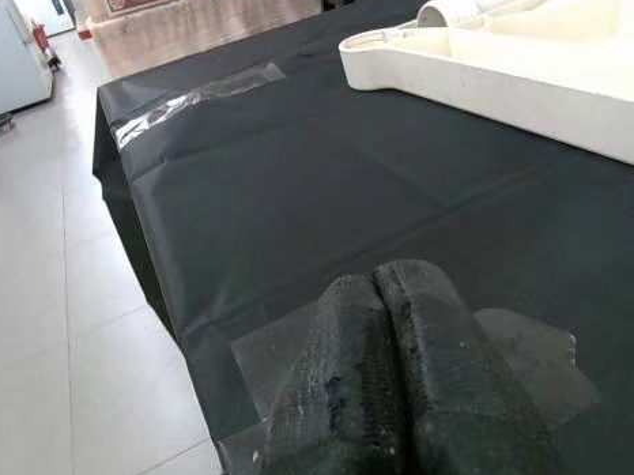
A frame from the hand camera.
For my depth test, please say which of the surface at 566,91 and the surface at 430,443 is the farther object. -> the surface at 566,91
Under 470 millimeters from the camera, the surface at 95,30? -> no
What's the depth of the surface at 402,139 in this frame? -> about 338 millimeters
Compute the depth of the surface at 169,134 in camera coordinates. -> about 444 millimeters
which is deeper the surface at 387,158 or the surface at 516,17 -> the surface at 516,17
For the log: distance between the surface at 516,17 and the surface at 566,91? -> about 164 millimeters
